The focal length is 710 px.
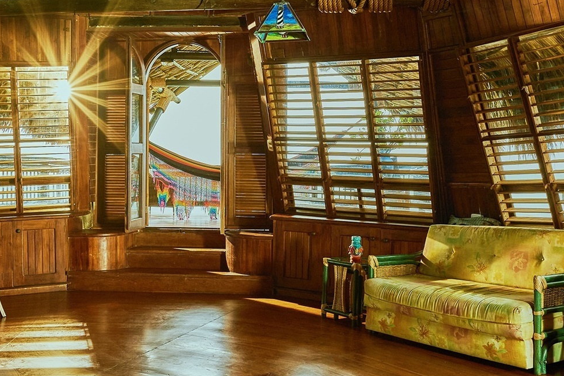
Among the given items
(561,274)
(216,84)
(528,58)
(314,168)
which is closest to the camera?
(561,274)

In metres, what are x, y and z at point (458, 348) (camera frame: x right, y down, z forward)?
(1.24, 1.13, 5.00)

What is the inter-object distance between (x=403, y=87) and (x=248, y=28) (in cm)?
204

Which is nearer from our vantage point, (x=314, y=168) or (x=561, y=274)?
(x=561, y=274)

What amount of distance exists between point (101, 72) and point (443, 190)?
174 inches

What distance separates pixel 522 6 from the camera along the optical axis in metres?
5.38

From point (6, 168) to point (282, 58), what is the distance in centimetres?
329

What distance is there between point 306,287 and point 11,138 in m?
3.58

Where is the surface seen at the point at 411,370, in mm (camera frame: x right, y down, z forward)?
(860, 1209, 4732)

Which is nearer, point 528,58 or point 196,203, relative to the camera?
point 528,58

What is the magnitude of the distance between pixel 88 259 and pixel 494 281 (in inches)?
183

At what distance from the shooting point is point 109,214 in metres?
8.67

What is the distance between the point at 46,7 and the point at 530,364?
577cm

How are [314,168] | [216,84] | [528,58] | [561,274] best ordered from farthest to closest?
[216,84] → [314,168] → [528,58] → [561,274]

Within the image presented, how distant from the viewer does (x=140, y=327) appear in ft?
19.8

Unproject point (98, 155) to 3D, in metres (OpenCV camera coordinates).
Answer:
(-2.23, -0.40, 8.66)

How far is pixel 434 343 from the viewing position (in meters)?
5.18

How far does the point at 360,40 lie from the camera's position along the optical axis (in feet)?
22.1

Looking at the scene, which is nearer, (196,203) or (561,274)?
(561,274)

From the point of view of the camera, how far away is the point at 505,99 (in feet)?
18.9

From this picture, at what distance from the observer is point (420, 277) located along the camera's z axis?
581 cm

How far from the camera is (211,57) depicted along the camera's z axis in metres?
11.8

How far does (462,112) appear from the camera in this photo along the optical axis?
6.28m
